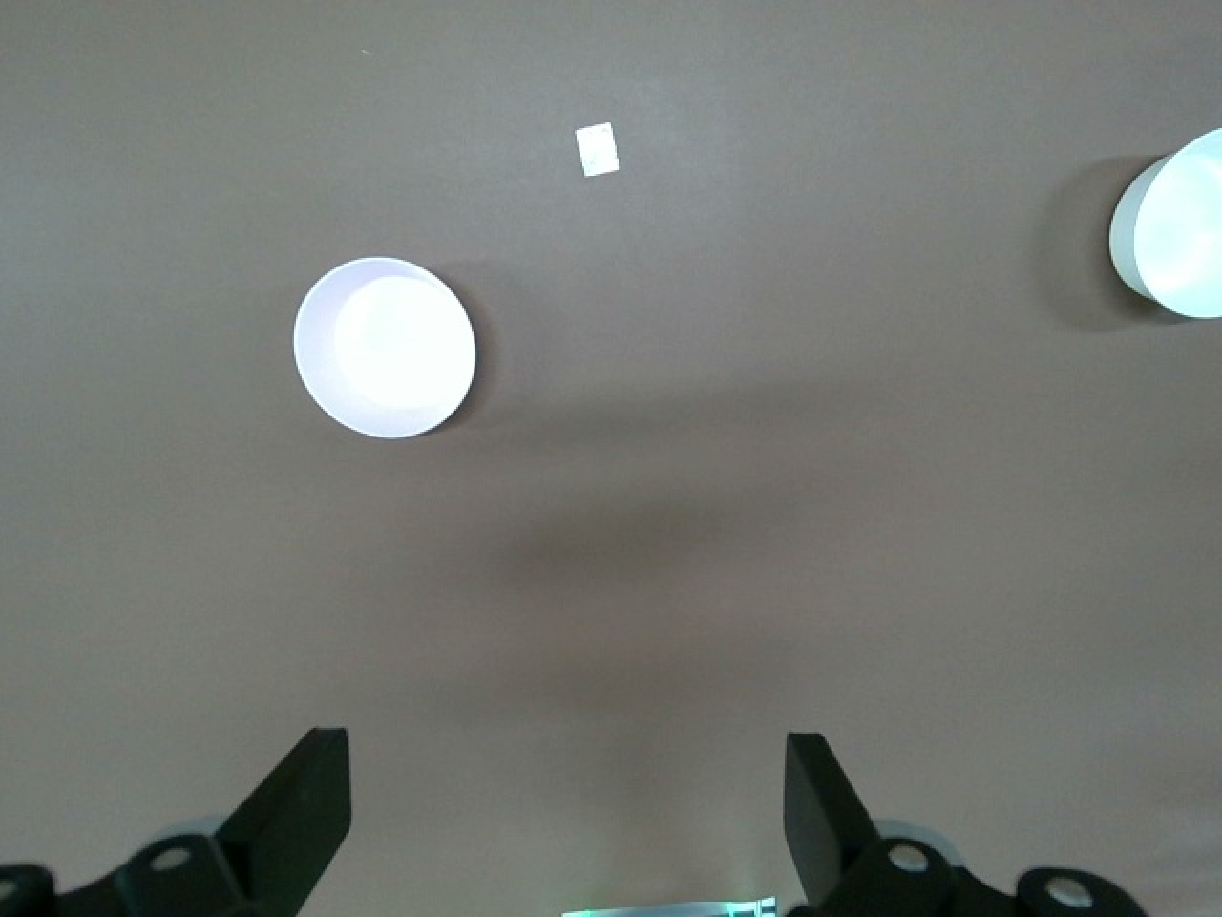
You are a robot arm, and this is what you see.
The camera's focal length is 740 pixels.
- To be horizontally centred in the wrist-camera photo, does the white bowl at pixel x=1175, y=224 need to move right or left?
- left
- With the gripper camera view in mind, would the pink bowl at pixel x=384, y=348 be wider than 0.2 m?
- no
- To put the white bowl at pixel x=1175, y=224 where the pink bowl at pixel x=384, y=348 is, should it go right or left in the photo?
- left
